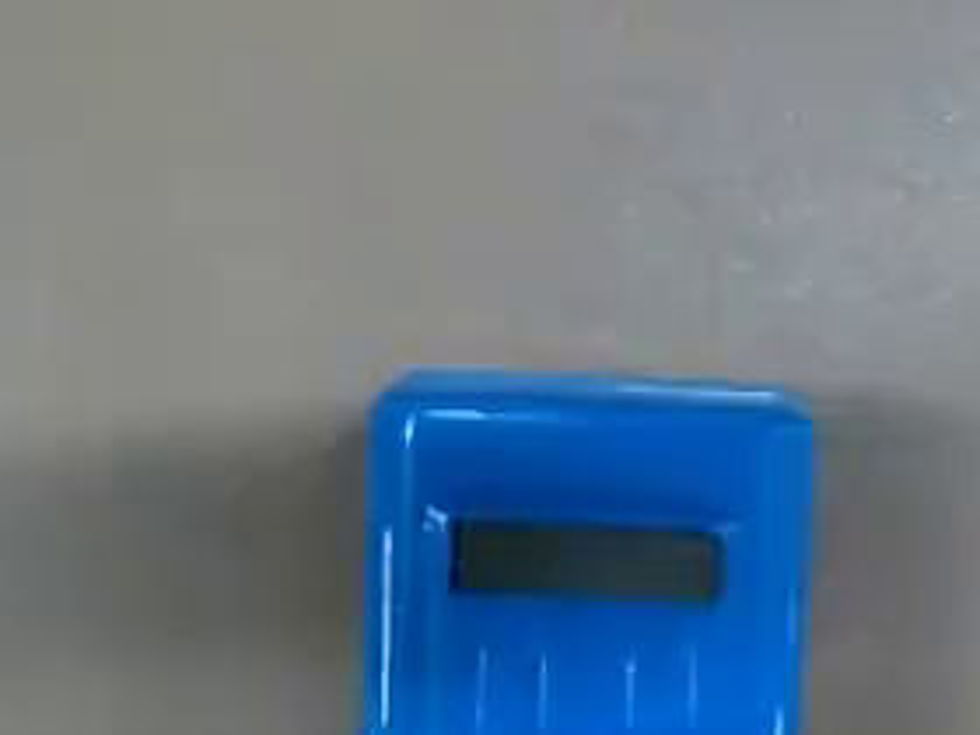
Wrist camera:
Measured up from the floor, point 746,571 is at 3 centimetres.
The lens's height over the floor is 18 centimetres.
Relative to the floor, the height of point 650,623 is 4 centimetres.
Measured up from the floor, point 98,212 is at 0 centimetres.
